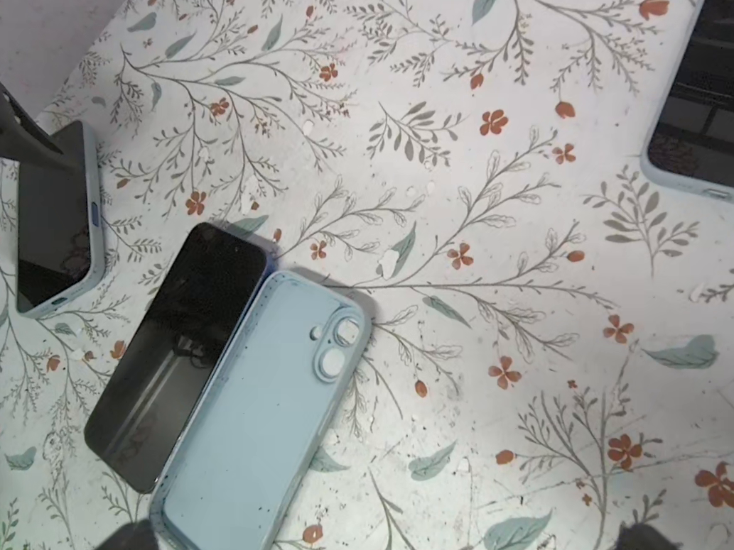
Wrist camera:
### The point at (273,265) vs the point at (700,144), which is nearer the lens?
A: the point at (273,265) B: the point at (700,144)
B

### Is the point at (266,155) less than 21 cm away from where the picture was taken?
A: No B: Yes
A

### I need the actual distance from the point at (397,87) to the point at (266,155), not the on-screen one.
A: 14.0 cm B: 9.9 cm C: 28.2 cm D: 19.9 cm
B

